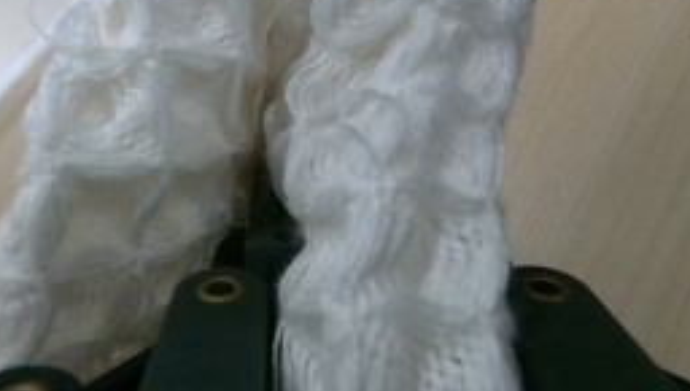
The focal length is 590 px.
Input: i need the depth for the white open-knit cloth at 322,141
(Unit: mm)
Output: It's about 75 mm away.
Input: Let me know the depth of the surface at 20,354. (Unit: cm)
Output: Looks like 7.9 cm.
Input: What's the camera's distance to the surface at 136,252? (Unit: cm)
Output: It's 8.6 cm away.
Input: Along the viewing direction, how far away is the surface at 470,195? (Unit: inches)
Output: 2.8 in, roughly.
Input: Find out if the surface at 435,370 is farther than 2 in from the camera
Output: Yes.
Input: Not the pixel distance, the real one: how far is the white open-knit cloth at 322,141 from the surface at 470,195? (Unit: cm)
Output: ~1.9 cm
